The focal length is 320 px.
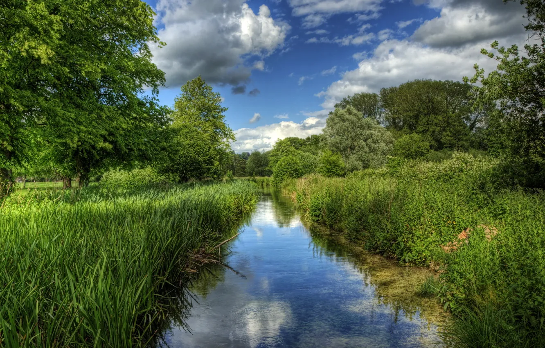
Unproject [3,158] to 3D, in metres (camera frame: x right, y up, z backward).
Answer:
(-9.00, 0.51, -10.87)

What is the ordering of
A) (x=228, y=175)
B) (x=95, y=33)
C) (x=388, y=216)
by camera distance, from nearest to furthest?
(x=388, y=216) < (x=95, y=33) < (x=228, y=175)

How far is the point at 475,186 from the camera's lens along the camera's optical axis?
8.80 metres

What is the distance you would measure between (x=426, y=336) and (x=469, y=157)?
12.9 metres

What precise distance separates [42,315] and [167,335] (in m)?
2.23

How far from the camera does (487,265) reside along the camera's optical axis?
4.71 meters

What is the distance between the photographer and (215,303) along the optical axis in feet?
19.7

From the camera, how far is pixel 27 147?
39.0 feet

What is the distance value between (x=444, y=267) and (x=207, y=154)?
74.2ft

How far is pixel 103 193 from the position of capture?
10617 mm

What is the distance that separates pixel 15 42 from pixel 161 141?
27.3ft

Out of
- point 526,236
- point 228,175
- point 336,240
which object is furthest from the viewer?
point 228,175

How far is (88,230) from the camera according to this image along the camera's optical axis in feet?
18.1

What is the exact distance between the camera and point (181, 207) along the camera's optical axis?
8789 mm

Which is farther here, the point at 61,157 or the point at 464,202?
the point at 61,157

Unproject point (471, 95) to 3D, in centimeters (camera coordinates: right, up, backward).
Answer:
(703, 277, -1148)

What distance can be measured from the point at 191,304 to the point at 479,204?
6.71 meters

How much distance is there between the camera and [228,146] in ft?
123

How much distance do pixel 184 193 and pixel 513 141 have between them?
1158cm

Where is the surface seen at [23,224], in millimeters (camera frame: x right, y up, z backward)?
(-4307, -868, -5625)

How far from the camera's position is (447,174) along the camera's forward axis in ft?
40.1

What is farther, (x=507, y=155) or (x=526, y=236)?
(x=507, y=155)

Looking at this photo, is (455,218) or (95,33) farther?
(95,33)
